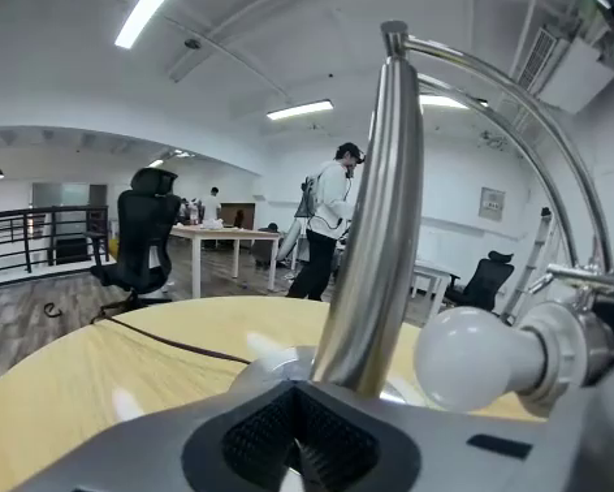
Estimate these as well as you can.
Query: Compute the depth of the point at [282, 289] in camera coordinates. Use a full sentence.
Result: Along the camera's viewing axis, the point at [282, 289] is 268.5 centimetres out.
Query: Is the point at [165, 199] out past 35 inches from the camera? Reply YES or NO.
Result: YES
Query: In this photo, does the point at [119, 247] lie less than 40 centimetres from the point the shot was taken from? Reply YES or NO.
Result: NO
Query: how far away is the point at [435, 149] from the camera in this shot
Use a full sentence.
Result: The distance between the lens and the point at [435, 149] is 338.5 centimetres.
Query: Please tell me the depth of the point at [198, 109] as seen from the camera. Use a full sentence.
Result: Measured from the camera, the point at [198, 109] is 332.3 centimetres away.
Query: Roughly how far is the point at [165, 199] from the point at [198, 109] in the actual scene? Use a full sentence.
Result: The direct distance between the point at [165, 199] and the point at [198, 109] works out to 346.4 centimetres.
